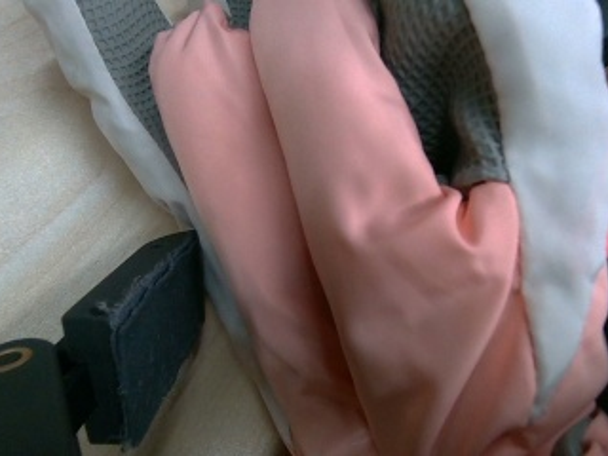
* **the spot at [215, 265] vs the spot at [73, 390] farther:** the spot at [215, 265]
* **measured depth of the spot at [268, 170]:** 74 mm
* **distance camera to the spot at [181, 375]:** 87 mm
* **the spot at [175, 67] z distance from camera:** 74 mm
